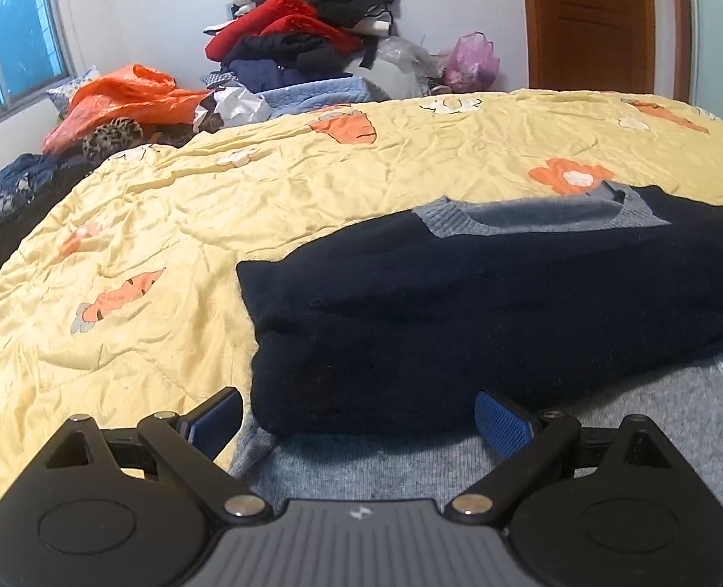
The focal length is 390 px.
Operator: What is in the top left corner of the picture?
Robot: A window
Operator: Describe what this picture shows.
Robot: A black gripper is in front of a folded dark and grey garment on a bed with a yellow patterned cover, with piles of clothes and bags behind it.
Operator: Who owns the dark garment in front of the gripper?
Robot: The photo can't show who owns it.
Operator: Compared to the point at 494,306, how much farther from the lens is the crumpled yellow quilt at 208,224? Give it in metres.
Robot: 0.161m
